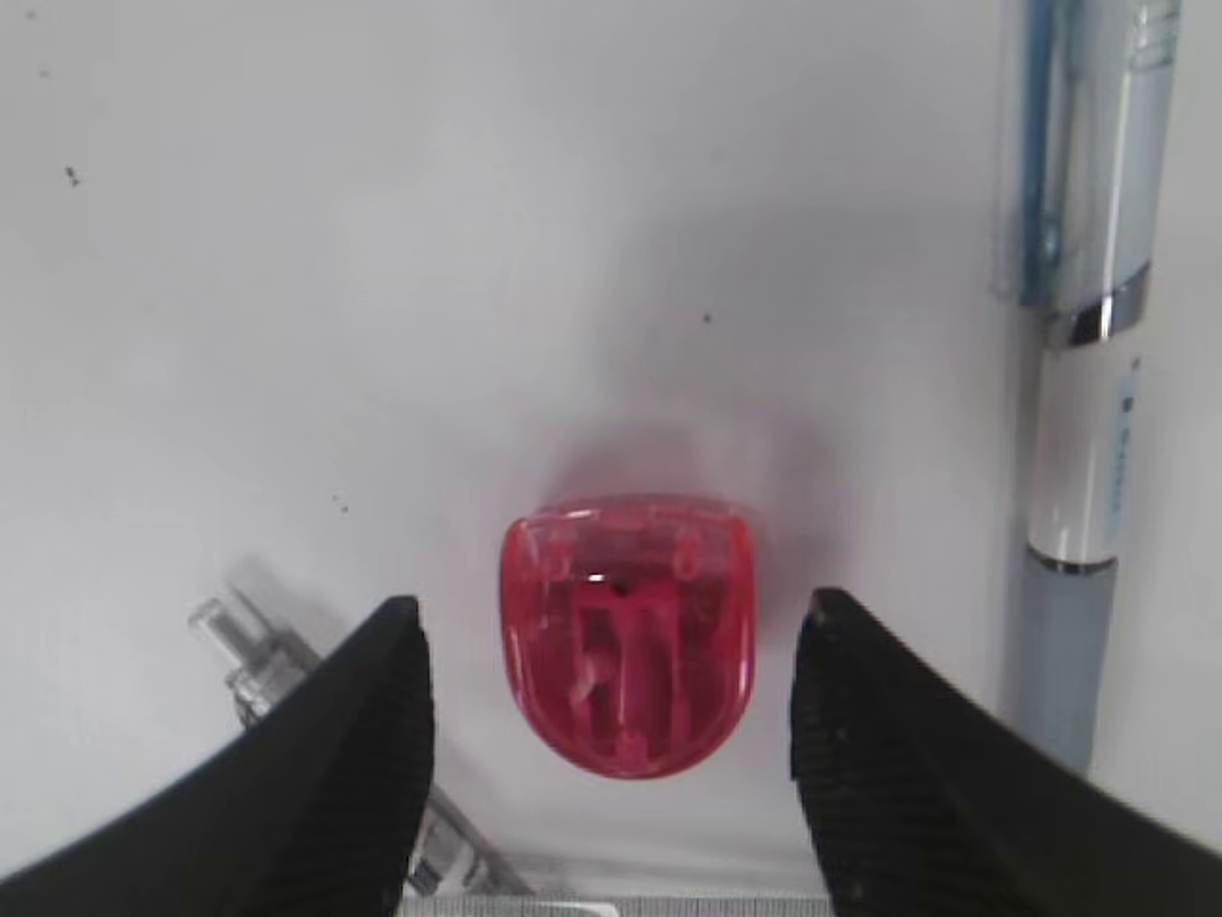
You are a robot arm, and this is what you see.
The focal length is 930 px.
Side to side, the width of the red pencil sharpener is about 36 millimeters.
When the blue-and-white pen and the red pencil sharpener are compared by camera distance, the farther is the red pencil sharpener.
